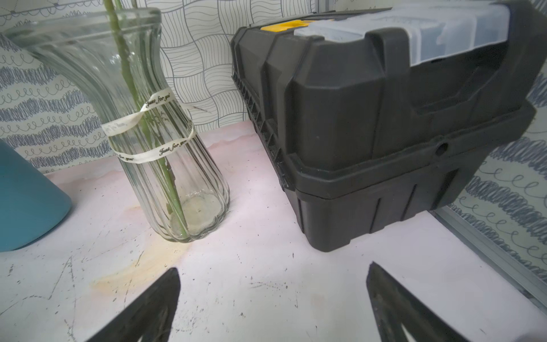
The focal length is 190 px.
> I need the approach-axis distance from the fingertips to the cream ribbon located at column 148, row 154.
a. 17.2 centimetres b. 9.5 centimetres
b. 9.5 centimetres
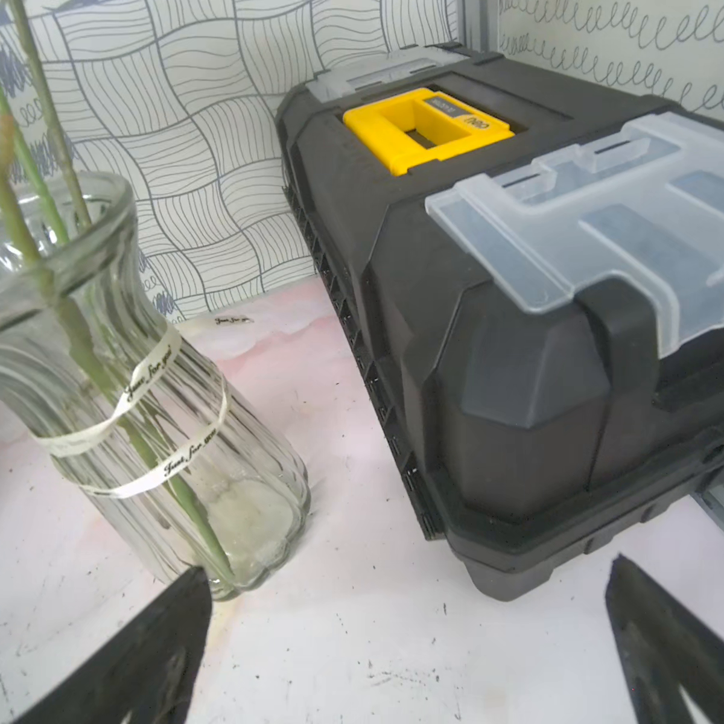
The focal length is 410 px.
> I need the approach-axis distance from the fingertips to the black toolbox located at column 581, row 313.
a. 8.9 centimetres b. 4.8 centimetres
b. 4.8 centimetres
